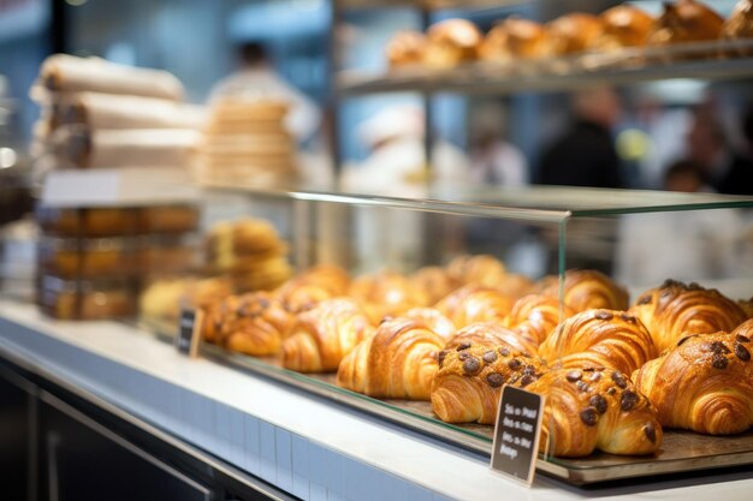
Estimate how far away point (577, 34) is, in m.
3.27
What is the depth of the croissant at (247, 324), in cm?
235.9
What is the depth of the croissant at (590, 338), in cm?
164.9
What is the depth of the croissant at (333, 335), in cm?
208.0
